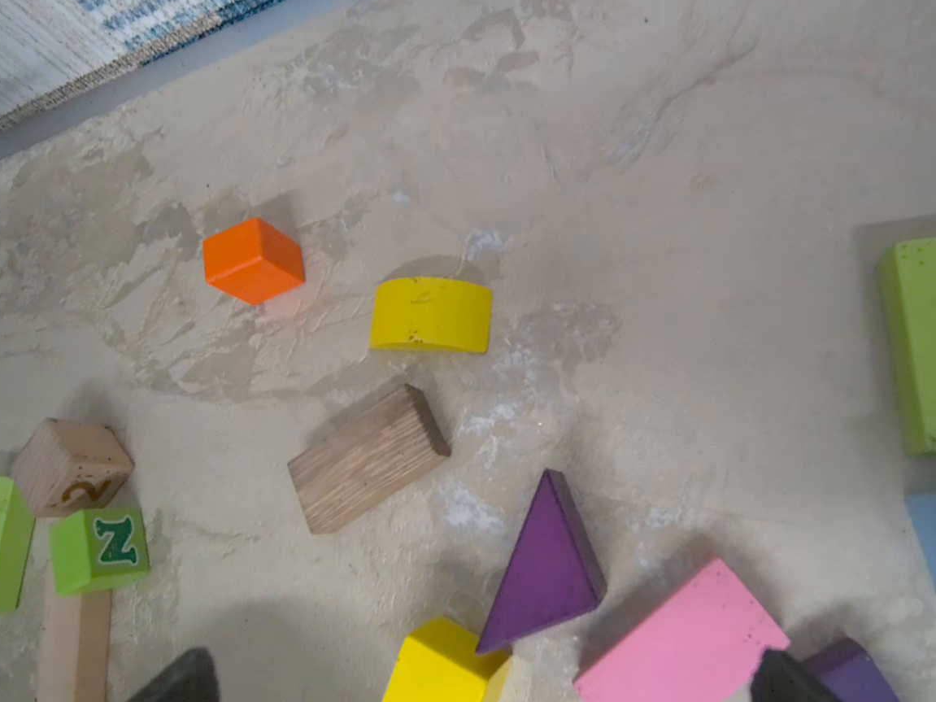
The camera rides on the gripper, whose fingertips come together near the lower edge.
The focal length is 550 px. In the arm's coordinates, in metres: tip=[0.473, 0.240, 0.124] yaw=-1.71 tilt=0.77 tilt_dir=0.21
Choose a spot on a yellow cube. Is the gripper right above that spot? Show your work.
Yellow cube: at (443, 694)
Where the gripper would land: (570, 625)
Offset right in the picture ~ -0.041 m
Offset up in the picture ~ -0.021 m
Picture right, in the arm's axes = (cos(yaw), sin(yaw)) = (cos(-1.71), sin(-1.71)) = (-0.139, -0.990)
Picture up, in the arm's axes = (-sin(yaw), cos(yaw)) = (0.990, -0.139)
Move = offset right * picture right + offset up * picture up = -0.041 * (-0.139, -0.990) + (-0.021) * (0.990, -0.139) = (-0.015, 0.044) m
Target = tip + move = (0.473, 0.240) + (-0.015, 0.044) = (0.458, 0.284) m
Length of the move = sqrt((-0.015)**2 + 0.044**2) = 0.046 m
Lined up (within 0.02 m)? 0.046 >= 0.02, so no
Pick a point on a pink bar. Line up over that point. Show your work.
Pink bar: at (676, 661)
Where the gripper would land: (570, 625)
Offset right in the picture ~ 0.030 m
Offset up in the picture ~ -0.010 m
Picture right, in the arm's axes = (cos(yaw), sin(yaw)) = (cos(-1.71), sin(-1.71)) = (-0.139, -0.990)
Picture up, in the arm's axes = (-sin(yaw), cos(yaw)) = (0.990, -0.139)
Move = offset right * picture right + offset up * picture up = 0.030 * (-0.139, -0.990) + (-0.010) * (0.990, -0.139) = (-0.014, -0.028) m
Target = tip + move = (0.473, 0.240) + (-0.014, -0.028) = (0.459, 0.212) m
Length of the move = sqrt((-0.014)**2 + (-0.028)**2) = 0.031 m
Lined up to begin with (within 0.02 m)? 0.031 >= 0.02, so no
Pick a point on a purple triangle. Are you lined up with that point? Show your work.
Purple triangle: at (546, 564)
Where the gripper would land: (570, 625)
Offset right in the picture ~ -0.007 m
Offset up in the picture ~ 0.017 m
Picture right, in the arm's axes = (cos(yaw), sin(yaw)) = (cos(-1.71), sin(-1.71)) = (-0.139, -0.990)
Picture up, in the arm's axes = (-sin(yaw), cos(yaw)) = (0.990, -0.139)
Move = offset right * picture right + offset up * picture up = -0.007 * (-0.139, -0.990) + 0.017 * (0.990, -0.139) = (0.018, 0.005) m
Target = tip + move = (0.473, 0.240) + (0.018, 0.005) = (0.491, 0.245) m
Length of the move = sqrt(0.018**2 + 0.005**2) = 0.019 m
Lined up (within 0.02 m)? 0.019 < 0.02, so yes
